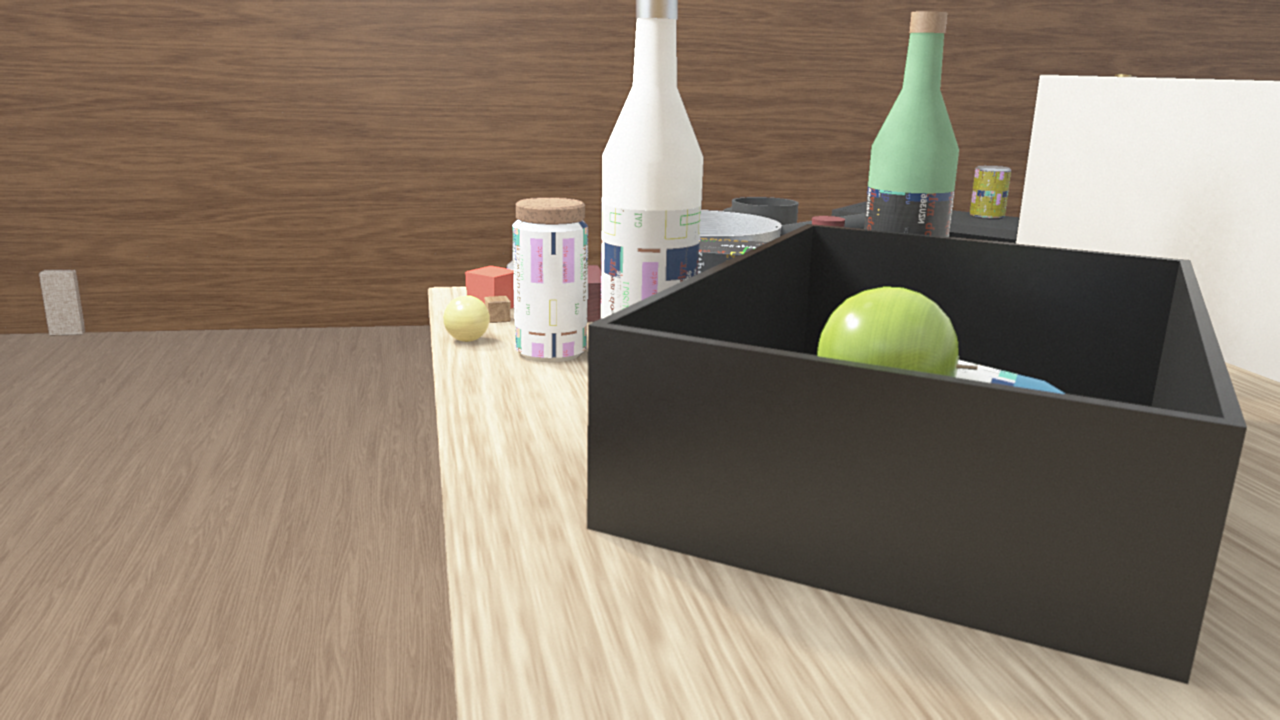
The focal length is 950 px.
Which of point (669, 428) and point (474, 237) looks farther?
point (474, 237)

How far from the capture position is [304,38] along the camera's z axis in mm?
3381

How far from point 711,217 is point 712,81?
2.746 m

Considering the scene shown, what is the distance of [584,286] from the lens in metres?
0.830

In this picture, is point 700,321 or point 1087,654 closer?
point 1087,654

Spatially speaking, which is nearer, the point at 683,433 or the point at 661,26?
the point at 683,433

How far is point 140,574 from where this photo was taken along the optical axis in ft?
6.293

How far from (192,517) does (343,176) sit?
1.735 m

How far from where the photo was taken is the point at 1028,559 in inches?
16.90

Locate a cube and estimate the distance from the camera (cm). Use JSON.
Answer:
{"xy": [498, 309], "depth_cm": 95.2}

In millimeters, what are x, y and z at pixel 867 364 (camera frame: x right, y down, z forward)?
(107, 2, 445)

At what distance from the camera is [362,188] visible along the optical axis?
3.566m

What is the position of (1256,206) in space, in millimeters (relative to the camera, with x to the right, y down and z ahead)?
(586, -146, 900)

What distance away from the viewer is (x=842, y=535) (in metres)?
0.467

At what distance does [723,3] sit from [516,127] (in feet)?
2.991

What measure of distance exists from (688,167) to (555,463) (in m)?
0.240

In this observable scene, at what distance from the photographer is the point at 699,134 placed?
3.712 metres

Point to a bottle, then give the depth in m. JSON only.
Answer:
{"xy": [651, 174], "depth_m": 0.688}

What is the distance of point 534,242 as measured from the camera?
79.9cm
